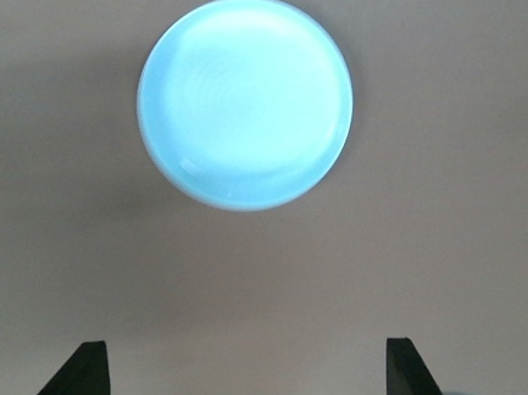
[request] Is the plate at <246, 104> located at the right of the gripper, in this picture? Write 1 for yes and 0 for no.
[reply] 0
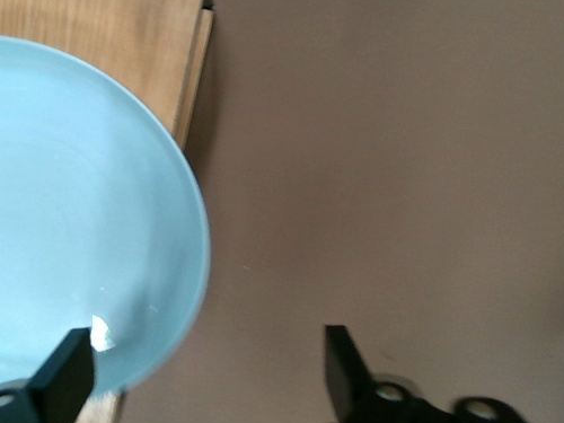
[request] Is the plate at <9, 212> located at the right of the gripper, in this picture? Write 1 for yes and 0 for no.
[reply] 0
